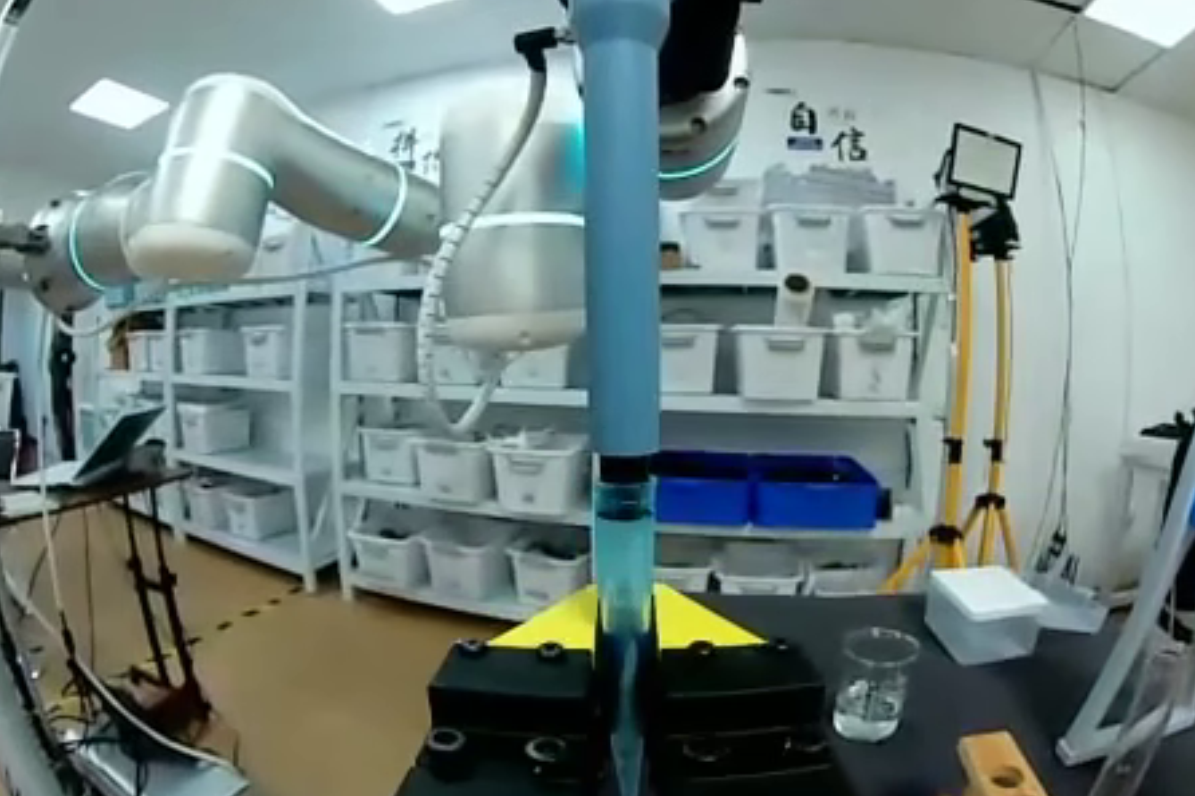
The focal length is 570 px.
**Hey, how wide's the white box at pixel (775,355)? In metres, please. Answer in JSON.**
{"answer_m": 0.27}

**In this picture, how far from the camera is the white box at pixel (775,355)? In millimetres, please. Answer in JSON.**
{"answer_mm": 1724}

